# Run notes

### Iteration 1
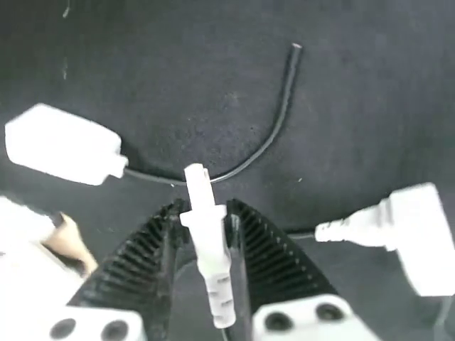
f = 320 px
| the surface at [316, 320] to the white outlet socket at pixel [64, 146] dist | 0.142 metres |
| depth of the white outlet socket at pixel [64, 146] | 0.164 metres |
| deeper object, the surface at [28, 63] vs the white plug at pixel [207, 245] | the surface at [28, 63] |

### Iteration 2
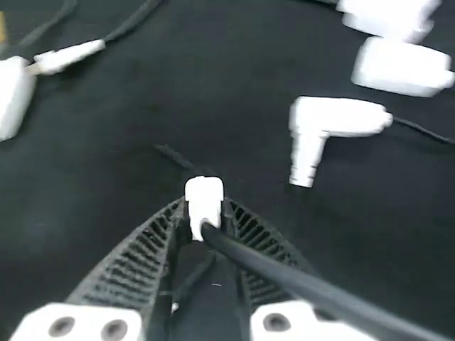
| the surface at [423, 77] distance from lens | 0.218 metres |
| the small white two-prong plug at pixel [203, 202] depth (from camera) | 0.127 metres |
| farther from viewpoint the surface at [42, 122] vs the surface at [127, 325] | the surface at [42, 122] |
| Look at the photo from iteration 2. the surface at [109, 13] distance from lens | 0.252 metres |
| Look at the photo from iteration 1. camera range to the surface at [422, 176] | 0.164 metres |
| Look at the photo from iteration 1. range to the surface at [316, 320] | 0.075 metres |
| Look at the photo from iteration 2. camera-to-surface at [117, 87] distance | 0.241 metres |
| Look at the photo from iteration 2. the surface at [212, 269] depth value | 0.217 metres |
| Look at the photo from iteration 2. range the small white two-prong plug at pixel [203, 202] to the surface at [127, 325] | 0.060 metres |
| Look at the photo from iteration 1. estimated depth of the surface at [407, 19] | 0.127 metres |
